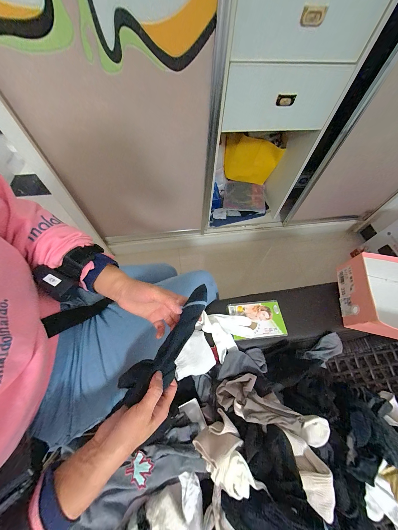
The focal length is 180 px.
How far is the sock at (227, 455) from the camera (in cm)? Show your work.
Edges: (218, 408), (261, 490)
Physical span ≈ 15.4 cm
Span in the image = sqrt((261 - 218)^2 + (490 - 408)^2) = 93 px
Depth = focal length * physical span / span in the image = 180 * 15.4 / 93 = 29.8 cm
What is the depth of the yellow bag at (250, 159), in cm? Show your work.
Edges: (224, 152), (284, 152)
Physical span ≈ 40.9 cm
Span in the image = 284 - 224 = 60 px
Depth = focal length * physical span / span in the image = 180 * 40.9 / 60 = 122.7 cm
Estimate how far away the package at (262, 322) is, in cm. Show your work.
Edges: (228, 313), (280, 309)
Physical span ≈ 12.9 cm
Span in the image = sqrt((280 - 228)^2 + (313 - 309)^2) = 52 px
Depth = focal length * physical span / span in the image = 180 * 12.9 / 52 = 44.7 cm
